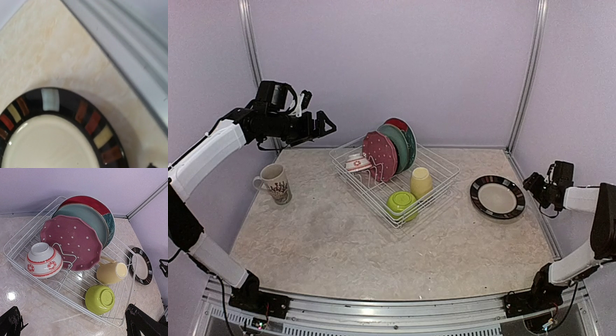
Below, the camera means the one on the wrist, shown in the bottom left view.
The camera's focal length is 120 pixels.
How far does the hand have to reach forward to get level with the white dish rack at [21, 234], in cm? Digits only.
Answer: 35.1
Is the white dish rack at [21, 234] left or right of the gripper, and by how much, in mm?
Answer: 179 left
